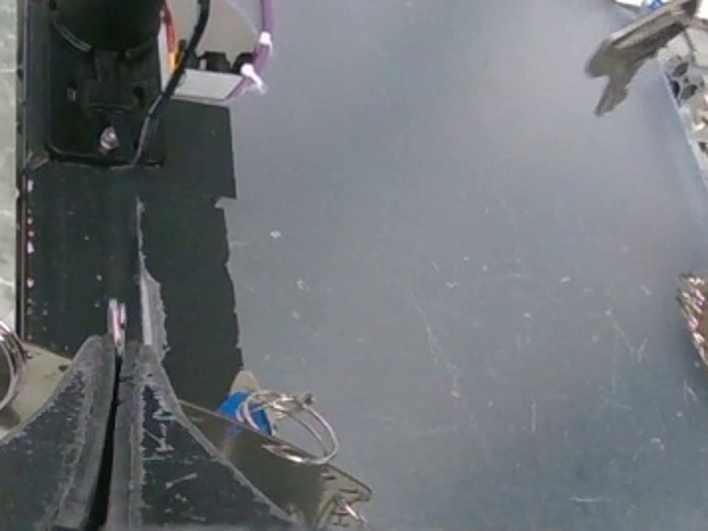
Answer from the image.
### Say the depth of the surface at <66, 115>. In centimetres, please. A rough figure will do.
That's 46 centimetres.

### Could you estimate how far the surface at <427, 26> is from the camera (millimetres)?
Close to 642 millimetres.

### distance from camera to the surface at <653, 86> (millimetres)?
It's about 729 millimetres away.

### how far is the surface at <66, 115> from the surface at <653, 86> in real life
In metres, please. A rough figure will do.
~0.47 metres

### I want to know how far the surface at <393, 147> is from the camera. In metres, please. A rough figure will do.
About 0.58 metres from the camera.

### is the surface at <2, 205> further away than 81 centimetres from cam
No

